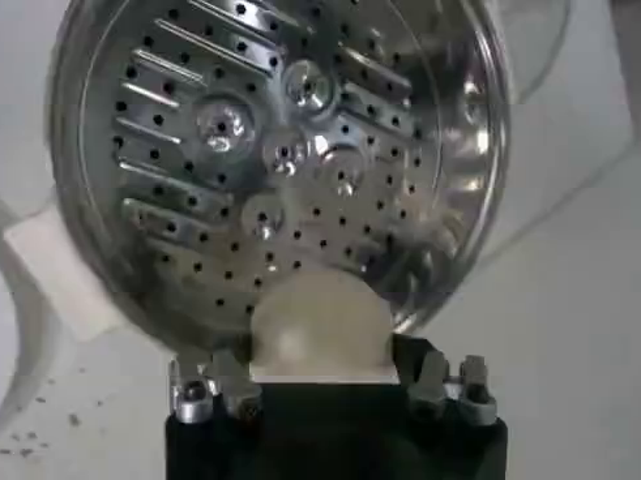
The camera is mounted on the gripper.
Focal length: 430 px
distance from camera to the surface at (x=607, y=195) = 645 mm.
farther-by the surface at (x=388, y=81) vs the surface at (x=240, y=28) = 50 mm.
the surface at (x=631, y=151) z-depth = 688 mm.
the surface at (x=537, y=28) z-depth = 583 mm.
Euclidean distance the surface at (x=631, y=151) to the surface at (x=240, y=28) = 662 mm.
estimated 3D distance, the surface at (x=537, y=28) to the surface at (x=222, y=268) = 533 mm.
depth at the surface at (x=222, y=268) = 330 mm.
